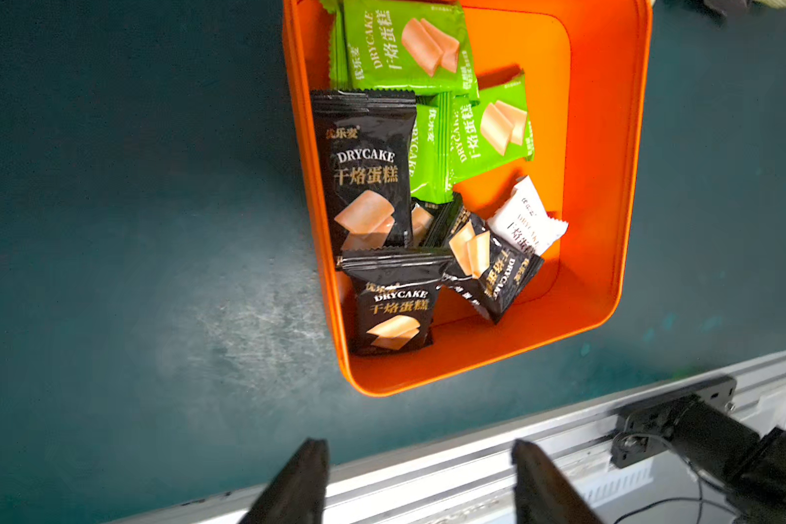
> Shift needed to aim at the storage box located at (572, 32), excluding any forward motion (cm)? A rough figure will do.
Move 10 centimeters to the right and 12 centimeters up to align with the storage box.
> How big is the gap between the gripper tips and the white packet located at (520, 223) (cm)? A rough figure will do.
Roughly 16 centimeters.
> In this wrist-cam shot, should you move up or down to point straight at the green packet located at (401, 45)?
Up, in the camera frame.
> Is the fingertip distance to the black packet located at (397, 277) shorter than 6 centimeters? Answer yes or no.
no
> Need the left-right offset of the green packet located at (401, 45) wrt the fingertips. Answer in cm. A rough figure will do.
1 centimeter to the left to line up with the green packet located at (401, 45).
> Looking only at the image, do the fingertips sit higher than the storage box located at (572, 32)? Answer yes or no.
No.
